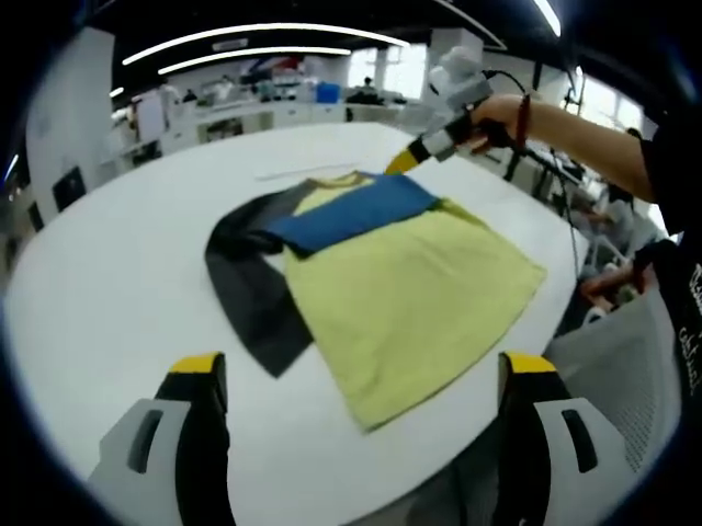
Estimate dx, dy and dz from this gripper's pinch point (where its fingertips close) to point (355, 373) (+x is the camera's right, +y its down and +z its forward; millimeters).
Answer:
(-1, 51, 62)

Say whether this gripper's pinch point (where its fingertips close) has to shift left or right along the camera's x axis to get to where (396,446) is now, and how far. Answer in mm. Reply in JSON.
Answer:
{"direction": "right", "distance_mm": 31}

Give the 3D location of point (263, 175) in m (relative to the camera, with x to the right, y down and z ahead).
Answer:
(-0.222, -0.187, 0.485)

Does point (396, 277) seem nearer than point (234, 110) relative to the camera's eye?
Yes

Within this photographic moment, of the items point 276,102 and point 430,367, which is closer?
point 430,367

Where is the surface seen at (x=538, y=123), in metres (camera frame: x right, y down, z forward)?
(0.206, -0.154, 0.176)

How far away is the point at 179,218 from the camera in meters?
0.34

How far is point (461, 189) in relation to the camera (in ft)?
1.73

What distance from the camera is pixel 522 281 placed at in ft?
0.95

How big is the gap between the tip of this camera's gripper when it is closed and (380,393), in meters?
0.08

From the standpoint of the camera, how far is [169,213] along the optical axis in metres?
0.35

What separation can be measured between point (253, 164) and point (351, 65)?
6.62 meters

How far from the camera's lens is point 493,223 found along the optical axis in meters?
0.41

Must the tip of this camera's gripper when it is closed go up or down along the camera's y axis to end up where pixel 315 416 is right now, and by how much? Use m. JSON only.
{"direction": "down", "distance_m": 0.078}

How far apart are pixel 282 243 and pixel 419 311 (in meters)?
0.20

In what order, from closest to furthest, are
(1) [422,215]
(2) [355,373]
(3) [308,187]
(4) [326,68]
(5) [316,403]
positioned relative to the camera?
(5) [316,403], (2) [355,373], (1) [422,215], (3) [308,187], (4) [326,68]

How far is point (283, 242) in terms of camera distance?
299 millimetres

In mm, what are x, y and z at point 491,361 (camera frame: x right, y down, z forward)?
(137, 109, 197)

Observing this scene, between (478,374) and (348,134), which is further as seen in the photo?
(348,134)

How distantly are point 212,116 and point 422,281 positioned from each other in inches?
104.25

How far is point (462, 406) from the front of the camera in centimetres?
16.3

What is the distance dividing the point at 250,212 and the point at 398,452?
36.3 centimetres

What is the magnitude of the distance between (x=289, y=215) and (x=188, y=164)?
1.816 feet

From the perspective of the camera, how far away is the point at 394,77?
441.5 cm

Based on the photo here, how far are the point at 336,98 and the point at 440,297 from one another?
107.61 inches

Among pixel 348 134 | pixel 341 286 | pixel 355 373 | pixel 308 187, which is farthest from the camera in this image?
pixel 348 134

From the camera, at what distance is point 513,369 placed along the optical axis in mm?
76
